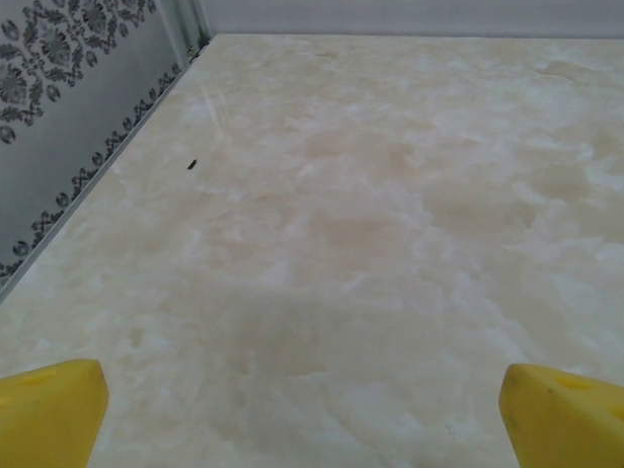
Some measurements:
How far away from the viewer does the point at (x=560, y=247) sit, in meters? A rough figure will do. Roughly 0.24m.
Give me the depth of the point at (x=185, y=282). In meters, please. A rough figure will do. Roughly 0.26m.
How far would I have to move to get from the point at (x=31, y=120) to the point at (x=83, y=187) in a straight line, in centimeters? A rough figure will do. Roughly 7cm.
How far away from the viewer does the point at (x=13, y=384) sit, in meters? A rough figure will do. Roughly 0.08m.
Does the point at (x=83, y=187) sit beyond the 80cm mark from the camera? No.
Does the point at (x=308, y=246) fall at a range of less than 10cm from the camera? No.
